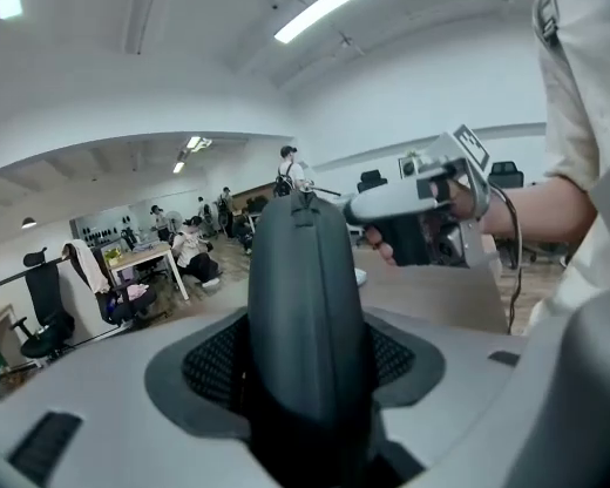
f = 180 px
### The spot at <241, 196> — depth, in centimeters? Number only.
540.7

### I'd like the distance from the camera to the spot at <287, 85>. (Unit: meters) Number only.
2.555

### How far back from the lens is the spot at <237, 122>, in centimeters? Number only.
223.1

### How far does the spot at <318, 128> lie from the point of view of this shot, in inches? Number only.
115.0

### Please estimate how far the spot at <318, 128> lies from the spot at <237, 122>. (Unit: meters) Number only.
1.519

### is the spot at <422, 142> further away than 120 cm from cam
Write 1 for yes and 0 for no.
1

